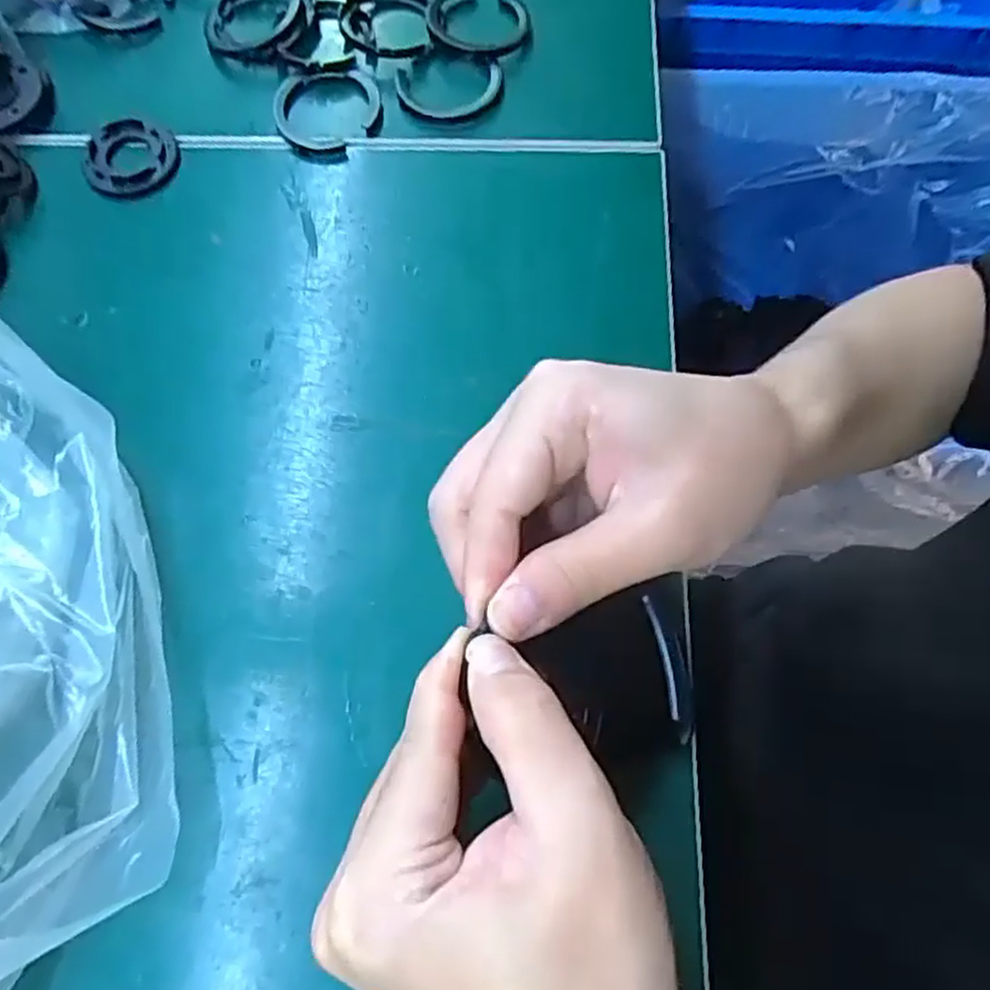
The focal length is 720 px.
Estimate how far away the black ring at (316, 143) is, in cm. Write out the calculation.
Edges: (273, 113), (383, 113)
Actual size ~ 5.2 cm
Size in the image = 383 - 273 = 110 px
Depth = focal length * actual size / size in the image = 720 * 5.2 / 110 = 34.0 cm
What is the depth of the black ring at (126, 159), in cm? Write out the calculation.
Edges: (84, 159), (181, 159)
Actual size ~ 4.5 cm
Size in the image = 181 - 84 = 97 px
Depth = focal length * actual size / size in the image = 720 * 4.5 / 97 = 33.4 cm
